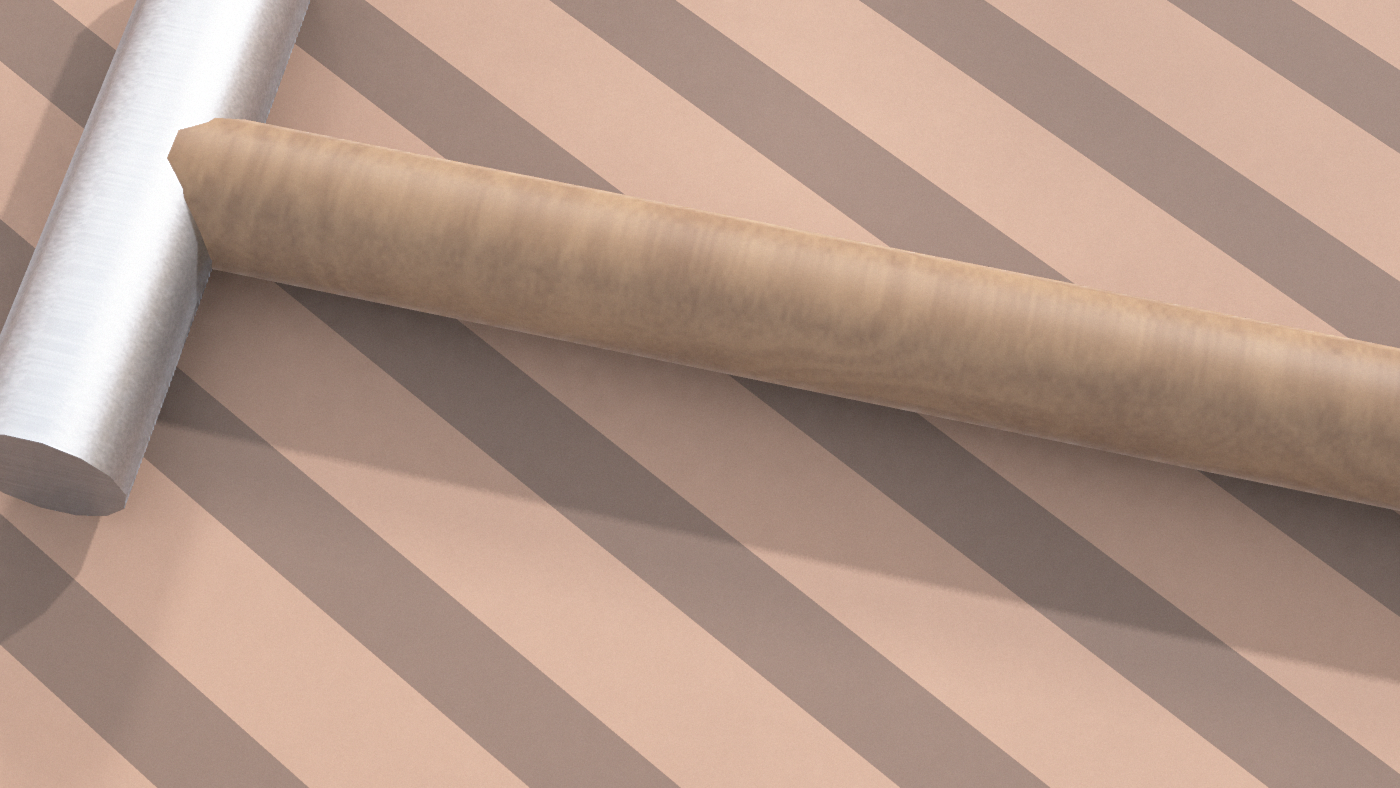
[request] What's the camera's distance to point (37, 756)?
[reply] 14.1 inches
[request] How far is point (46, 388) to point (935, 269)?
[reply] 5.4 inches
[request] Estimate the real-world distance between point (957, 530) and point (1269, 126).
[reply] 3.8 inches
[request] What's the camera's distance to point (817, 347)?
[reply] 14.5 inches
